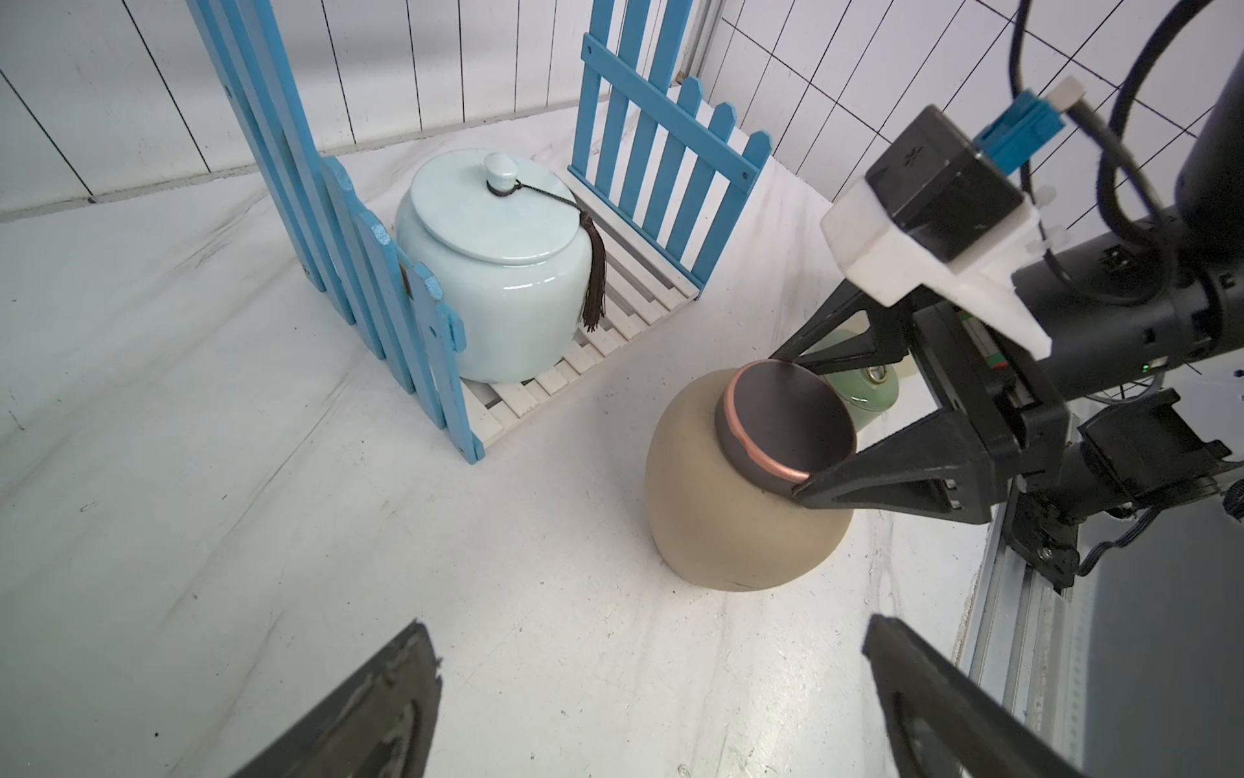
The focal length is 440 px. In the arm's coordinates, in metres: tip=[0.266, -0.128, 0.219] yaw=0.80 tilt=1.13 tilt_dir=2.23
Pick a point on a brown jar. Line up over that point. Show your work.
Brown jar: pixel (740, 526)
Spot straight below the gripper: (541, 699)
Gap right in the picture ≈ 0.075 m
Gap up in the picture ≈ 0.060 m
Picture right, in the arm's axes = (cos(yaw), sin(yaw)) = (cos(0.80), sin(0.80)) = (0.697, 0.717)
Picture up, in the arm's axes = (-sin(yaw), cos(yaw)) = (-0.717, 0.697)
Move = gap right × picture right + gap up × picture up = 0.075 × (0.697, 0.717) + 0.060 × (-0.717, 0.697) = (0.009, 0.096) m
New position = tip + move = (0.266, -0.128) + (0.009, 0.096) = (0.275, -0.032) m
Length of the move = √(0.009² + 0.096²) = 0.096 m
Lined up already (within 0.02 m)? 0.096 ≥ 0.02, so no
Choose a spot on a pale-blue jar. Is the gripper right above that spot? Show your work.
Pale-blue jar: pixel (497, 295)
Spot straight below the gripper: (541, 699)
Gap right in the picture ≈ -0.060 m
Gap up in the picture ≈ 0.176 m
Picture right, in the arm's axes = (cos(yaw), sin(yaw)) = (cos(0.80), sin(0.80)) = (0.697, 0.717)
Picture up, in the arm's axes = (-sin(yaw), cos(yaw)) = (-0.717, 0.697)
Move = gap right × picture right + gap up × picture up = -0.060 × (0.697, 0.717) + 0.176 × (-0.717, 0.697) = (-0.168, 0.080) m
New position = tip + move = (0.266, -0.128) + (-0.168, 0.080) = (0.098, -0.048) m
Length of the move = √((-0.168)² + 0.080²) = 0.186 m
Lined up (within 0.02 m)? 0.186 ≥ 0.02, so no
